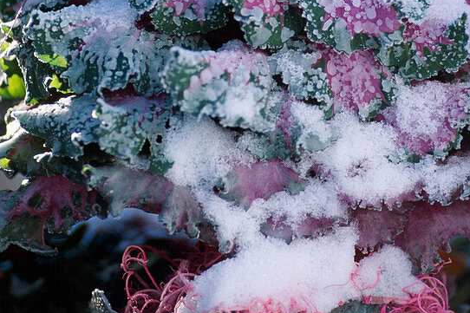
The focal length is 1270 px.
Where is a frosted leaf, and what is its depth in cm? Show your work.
Pixel: (99, 44)
Endpoints: (27, 27), (163, 61)
Span in the image = √((163 - 27)² + (61 - 27)²) = 140 px
True span ≈ 6.5 cm
Distance from the camera = focal length × true span / span in the image = 1270 × 6.5 / 140 = 59.0 cm
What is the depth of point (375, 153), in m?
0.59
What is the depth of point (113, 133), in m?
0.56
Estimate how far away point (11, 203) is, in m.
0.62
